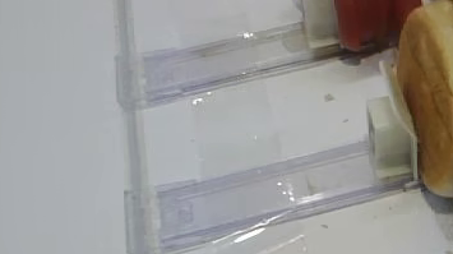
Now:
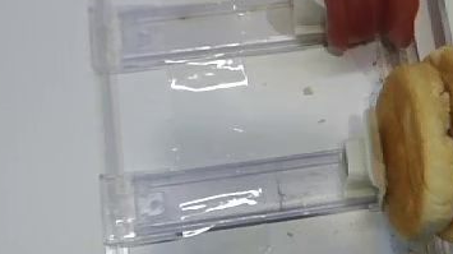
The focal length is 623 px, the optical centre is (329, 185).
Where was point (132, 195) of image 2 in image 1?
[157, 208]
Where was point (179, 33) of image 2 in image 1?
[200, 68]
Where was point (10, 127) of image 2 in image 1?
[39, 165]
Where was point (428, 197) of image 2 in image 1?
out of view
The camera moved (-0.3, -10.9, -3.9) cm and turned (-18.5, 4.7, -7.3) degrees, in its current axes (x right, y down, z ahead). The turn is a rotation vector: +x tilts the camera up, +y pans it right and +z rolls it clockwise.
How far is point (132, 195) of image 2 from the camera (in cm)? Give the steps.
Same point in image 1: (157, 208)
Lens distortion: small
Without the rotation = (157, 208) rotated by (18.5, -4.7, 7.3) degrees = (102, -28)
Parallax in y = -28 - 195 = -223 px
Pixels from centre = -28 - 185 = -213 px
Depth = (focal length * move down - pixels from centre * move ahead) / parallax = (623 * (-10.9) - (-213) * (-3.9)) / (-223) = (-6790.7 - 830.7) / (-223) = -7621.4 / (-223) = 34.2 cm
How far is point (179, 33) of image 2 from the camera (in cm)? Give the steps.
Same point in image 1: (200, 68)
Lens distortion: small
Without the rotation = (200, 68) rotated by (18.5, -4.7, 7.3) degrees = (157, -190)
Parallax in y = -190 - 33 = -223 px
Pixels from centre = -190 - 185 = -375 px
Depth = (focal length * move down - pixels from centre * move ahead) / parallax = (623 * (-10.9) - (-375) * (-3.9)) / (-223) = (-6790.7 - 1462.5) / (-223) = -8253.2 / (-223) = 37.0 cm
